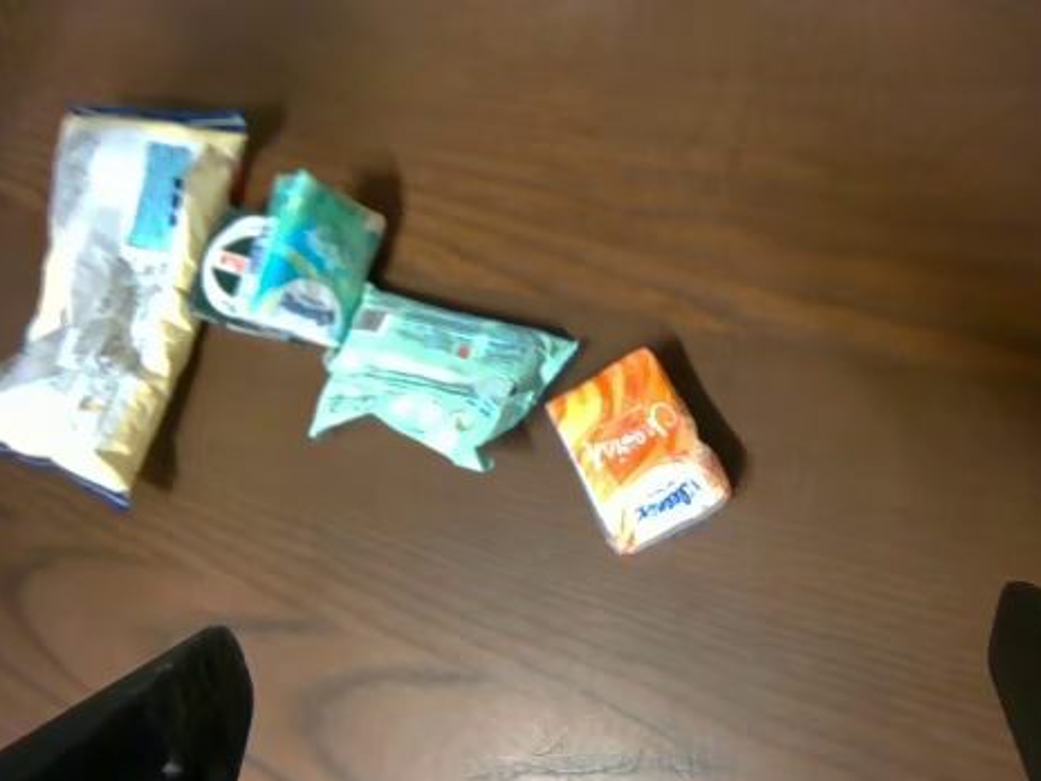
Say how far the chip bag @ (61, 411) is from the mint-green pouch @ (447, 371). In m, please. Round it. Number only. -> 0.21
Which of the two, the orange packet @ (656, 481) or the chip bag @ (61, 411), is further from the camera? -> chip bag
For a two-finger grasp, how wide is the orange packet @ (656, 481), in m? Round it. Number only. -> 0.05
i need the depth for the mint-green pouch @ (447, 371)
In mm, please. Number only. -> 331
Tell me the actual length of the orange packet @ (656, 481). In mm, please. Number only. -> 73
